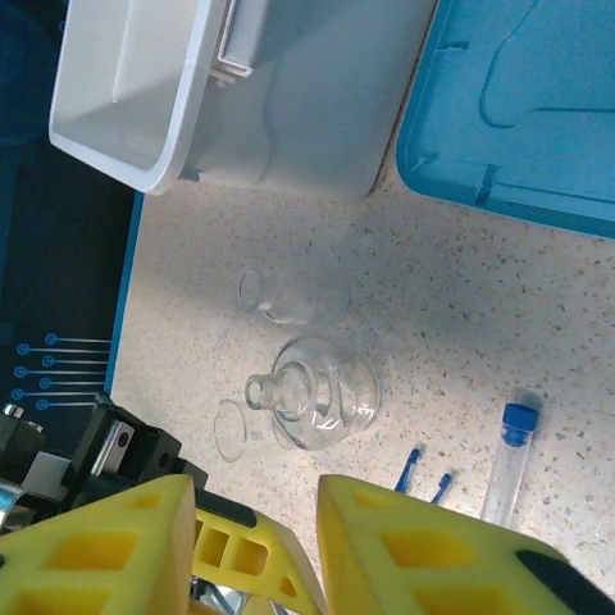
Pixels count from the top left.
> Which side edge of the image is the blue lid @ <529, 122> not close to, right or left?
left
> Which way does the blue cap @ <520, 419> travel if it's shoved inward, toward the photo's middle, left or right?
left
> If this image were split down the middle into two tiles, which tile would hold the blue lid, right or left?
right
